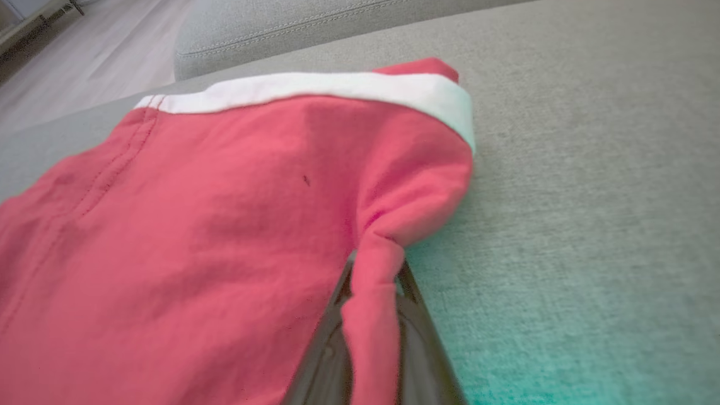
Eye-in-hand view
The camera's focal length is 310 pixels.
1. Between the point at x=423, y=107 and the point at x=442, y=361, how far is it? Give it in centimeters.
They're about 7.8 centimeters apart.
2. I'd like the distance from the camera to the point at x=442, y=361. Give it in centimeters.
I'd estimate 6.0 centimeters.
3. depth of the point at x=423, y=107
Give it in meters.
0.105 meters from the camera.
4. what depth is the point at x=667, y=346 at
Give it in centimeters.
The camera is 7.4 centimeters from the point at x=667, y=346.
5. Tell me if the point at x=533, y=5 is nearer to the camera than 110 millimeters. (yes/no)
no
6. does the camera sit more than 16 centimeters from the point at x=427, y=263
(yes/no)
no
